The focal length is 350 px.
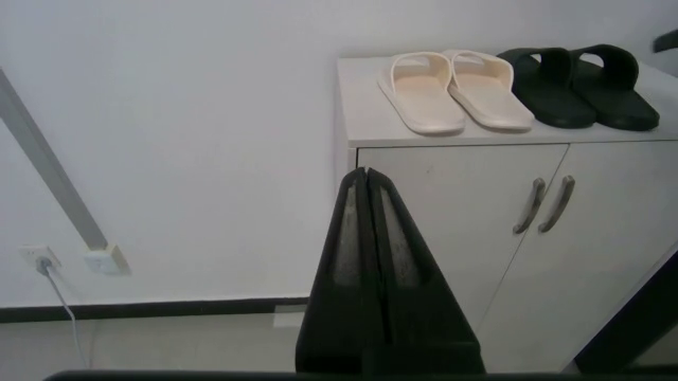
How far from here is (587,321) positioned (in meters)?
0.579

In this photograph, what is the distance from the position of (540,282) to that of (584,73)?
0.288 meters

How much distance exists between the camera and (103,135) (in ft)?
1.878

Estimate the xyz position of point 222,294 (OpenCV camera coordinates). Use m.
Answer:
(-0.282, 0.247, 0.854)

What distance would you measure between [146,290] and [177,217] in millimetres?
268

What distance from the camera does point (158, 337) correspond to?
849 mm

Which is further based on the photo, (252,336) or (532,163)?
(252,336)

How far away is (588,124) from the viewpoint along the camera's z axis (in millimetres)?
352

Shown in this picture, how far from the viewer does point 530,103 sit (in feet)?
1.227

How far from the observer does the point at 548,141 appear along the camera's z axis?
342 mm

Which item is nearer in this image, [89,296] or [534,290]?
[534,290]

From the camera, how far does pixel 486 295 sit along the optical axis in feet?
1.680

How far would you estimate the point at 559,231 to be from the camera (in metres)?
0.429

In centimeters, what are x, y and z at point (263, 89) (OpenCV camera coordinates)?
(-11.6, -16.7, 54.5)

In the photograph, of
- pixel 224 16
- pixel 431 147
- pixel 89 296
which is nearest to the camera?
pixel 431 147

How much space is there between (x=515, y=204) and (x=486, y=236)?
5.4cm

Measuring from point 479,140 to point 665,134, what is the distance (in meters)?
0.204
